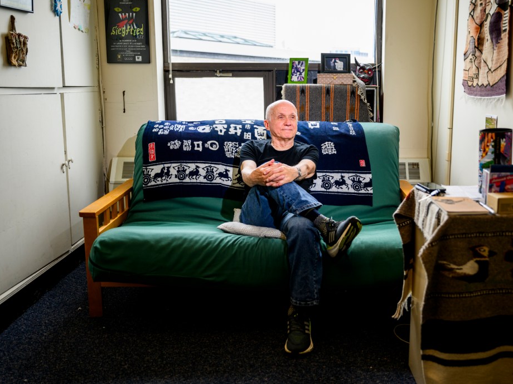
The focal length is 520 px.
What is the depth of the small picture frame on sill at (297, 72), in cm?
351.4
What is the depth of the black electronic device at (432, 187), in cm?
187.8
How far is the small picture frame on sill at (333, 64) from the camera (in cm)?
343.4
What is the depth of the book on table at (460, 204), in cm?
164.6
